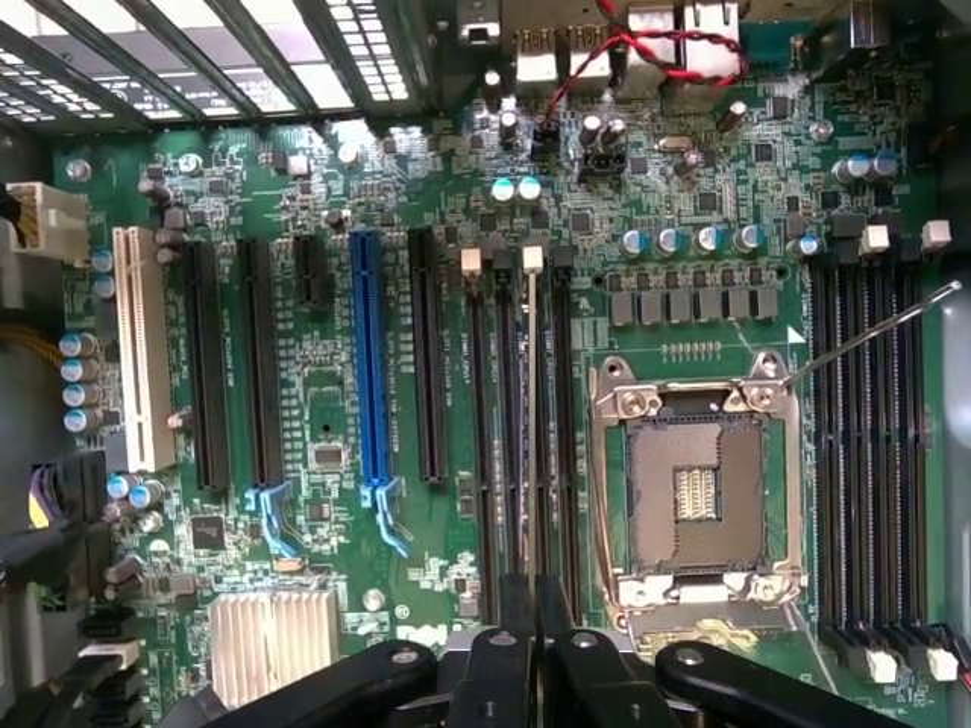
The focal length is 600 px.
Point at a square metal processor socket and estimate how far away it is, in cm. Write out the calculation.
Pixel: (698, 486)
Opposite edges: (695, 418), (698, 574)
Size in pixels = √((698 - 695)² + (574 - 418)²) = 156 px
Actual size ≈ 5.8 cm
Depth = focal length · actual size / size in pixels = 600 · 5.8 / 156 = 22.3 cm
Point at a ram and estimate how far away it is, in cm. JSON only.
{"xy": [527, 440], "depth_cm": 21.8}
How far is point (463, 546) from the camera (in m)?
0.22
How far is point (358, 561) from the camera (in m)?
0.22
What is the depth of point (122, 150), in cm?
21.9
